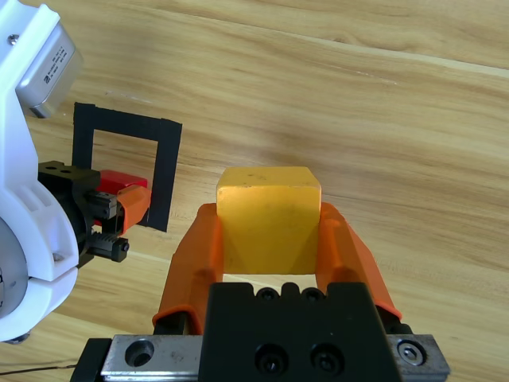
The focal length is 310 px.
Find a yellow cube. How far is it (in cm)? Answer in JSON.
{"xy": [267, 204], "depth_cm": 12.4}
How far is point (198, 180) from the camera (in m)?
0.281
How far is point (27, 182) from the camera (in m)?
0.138
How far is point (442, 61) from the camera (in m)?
0.237
